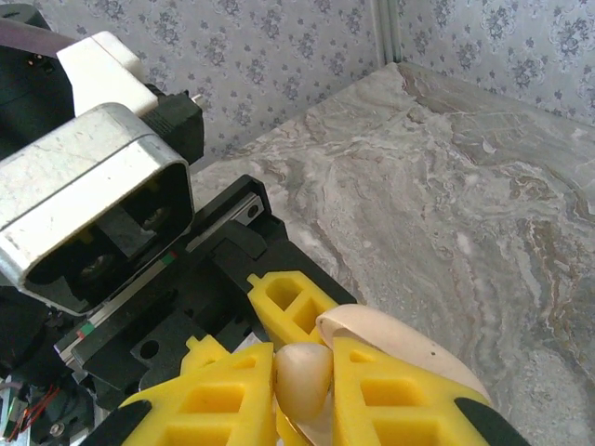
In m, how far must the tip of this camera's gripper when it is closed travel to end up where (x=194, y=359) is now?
0.04

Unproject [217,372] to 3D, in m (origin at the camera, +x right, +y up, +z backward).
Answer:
(-0.017, -0.031, -0.075)

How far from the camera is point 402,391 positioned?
0.07m

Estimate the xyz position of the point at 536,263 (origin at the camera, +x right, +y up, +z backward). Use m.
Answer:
(0.255, -0.043, -0.385)

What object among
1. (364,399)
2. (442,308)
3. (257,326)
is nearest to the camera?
(364,399)

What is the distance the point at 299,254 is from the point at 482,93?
2.020 ft

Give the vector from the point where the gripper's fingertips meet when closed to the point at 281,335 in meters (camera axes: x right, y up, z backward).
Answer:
(-0.007, -0.003, -0.030)

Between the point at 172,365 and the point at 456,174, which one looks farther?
the point at 456,174

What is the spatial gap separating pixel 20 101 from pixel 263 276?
0.11 meters

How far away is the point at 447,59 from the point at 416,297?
0.51m

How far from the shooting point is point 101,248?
89 millimetres

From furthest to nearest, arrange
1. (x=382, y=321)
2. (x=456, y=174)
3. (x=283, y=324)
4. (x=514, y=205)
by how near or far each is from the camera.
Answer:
1. (x=456, y=174)
2. (x=514, y=205)
3. (x=283, y=324)
4. (x=382, y=321)

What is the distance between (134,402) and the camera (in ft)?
0.21

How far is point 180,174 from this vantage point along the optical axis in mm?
87

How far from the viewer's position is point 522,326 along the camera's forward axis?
0.35m

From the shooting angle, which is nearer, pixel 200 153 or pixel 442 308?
pixel 200 153

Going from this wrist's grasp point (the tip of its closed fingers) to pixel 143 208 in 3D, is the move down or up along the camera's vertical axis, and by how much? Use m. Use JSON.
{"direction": "up", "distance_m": 0.039}

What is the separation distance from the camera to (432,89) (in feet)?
2.17

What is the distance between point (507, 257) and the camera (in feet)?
1.31

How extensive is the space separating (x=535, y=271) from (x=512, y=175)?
0.502 ft

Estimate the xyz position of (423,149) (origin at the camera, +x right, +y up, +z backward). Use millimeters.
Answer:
(192, 115, -558)

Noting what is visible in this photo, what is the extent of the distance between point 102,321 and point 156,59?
0.60m

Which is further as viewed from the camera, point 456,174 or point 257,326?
point 456,174

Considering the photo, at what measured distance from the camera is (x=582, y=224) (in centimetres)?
40.1

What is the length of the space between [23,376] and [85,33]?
18.94 inches

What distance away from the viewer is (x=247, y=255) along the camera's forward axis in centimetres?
13.1

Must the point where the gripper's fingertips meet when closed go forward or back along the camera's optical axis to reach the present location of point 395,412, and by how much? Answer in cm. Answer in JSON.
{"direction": "back", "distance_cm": 3.3}
